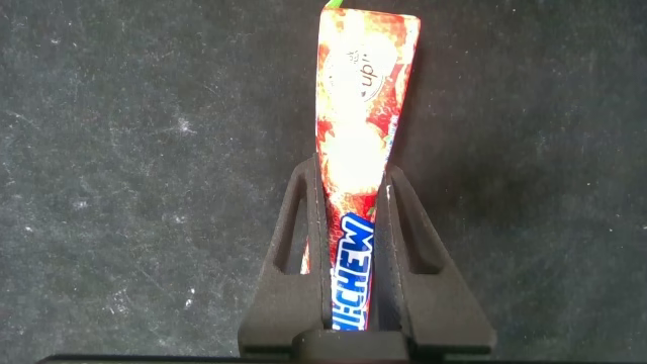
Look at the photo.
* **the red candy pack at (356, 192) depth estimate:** 10.7 centimetres
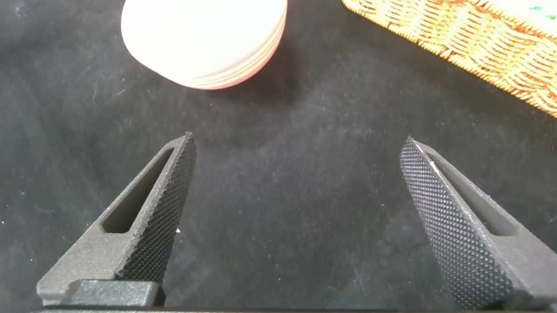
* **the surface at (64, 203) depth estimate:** 28.7 centimetres
